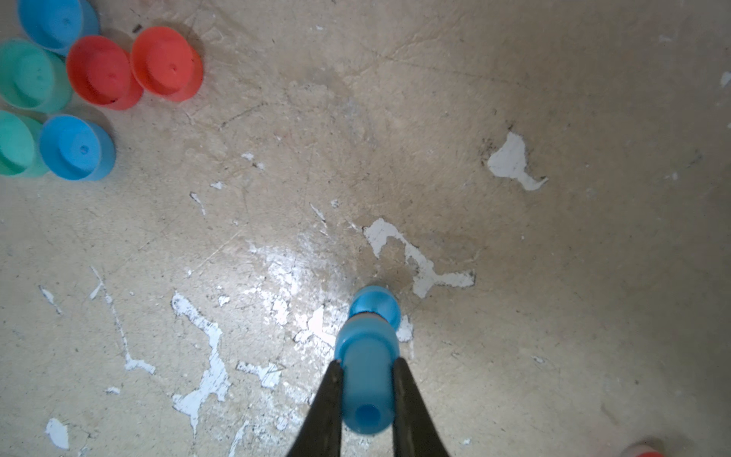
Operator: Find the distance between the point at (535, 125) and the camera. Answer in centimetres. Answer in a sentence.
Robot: From the lens, the point at (535, 125) is about 12.5 cm away.
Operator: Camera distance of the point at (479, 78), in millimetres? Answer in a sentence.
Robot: The depth of the point at (479, 78) is 122 mm.
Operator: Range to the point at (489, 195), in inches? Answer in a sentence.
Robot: From where the picture was taken, the point at (489, 195) is about 5.1 in away.
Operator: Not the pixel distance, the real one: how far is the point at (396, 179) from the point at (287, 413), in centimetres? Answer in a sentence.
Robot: Measured in 3D, the distance from the point at (396, 179) to the point at (287, 413) is 13.1 cm.
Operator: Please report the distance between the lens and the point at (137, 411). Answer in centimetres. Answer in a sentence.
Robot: In this image, the depth of the point at (137, 411) is roughly 13.8 cm.
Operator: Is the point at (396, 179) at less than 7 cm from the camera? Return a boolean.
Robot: false
